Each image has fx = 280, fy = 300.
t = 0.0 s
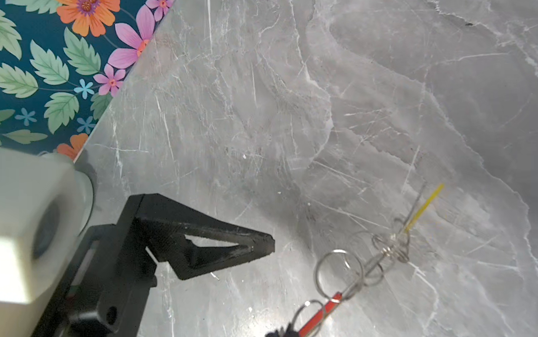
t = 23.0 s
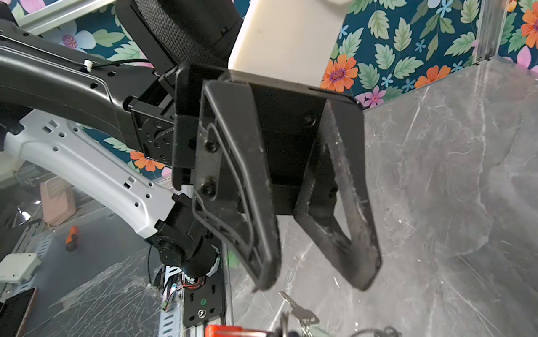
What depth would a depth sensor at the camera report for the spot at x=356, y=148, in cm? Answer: 12.9 centimetres
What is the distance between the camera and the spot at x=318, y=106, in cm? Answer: 14.2 centimetres
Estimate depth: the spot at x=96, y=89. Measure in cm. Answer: 24.6 centimetres
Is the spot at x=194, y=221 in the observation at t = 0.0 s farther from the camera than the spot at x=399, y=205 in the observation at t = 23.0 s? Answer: no
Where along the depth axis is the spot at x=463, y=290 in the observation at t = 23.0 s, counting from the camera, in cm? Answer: 35.8 centimetres
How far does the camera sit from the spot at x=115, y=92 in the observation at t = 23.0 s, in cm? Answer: 24.5 centimetres
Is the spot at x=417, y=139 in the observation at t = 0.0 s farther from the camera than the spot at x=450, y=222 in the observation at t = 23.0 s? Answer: no
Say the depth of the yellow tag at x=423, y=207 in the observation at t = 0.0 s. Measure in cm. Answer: 26.8 centimetres
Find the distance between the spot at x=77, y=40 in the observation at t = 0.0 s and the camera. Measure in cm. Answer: 52.4 centimetres
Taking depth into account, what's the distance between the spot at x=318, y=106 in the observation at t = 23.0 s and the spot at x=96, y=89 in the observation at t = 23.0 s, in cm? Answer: 20.0 centimetres
